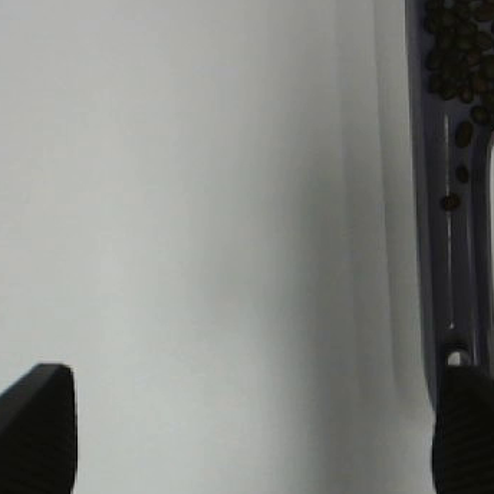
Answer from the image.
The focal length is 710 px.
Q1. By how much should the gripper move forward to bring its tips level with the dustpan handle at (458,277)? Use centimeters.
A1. 20.9 cm more.

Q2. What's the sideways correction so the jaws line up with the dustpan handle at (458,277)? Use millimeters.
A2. Approximately 100 mm right.

